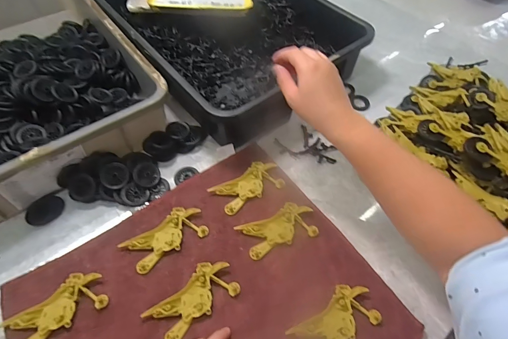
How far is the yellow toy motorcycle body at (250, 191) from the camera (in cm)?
46.2
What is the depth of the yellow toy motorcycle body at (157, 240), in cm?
41.4
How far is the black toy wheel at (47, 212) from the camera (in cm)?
43.8
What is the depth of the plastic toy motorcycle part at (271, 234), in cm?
42.3
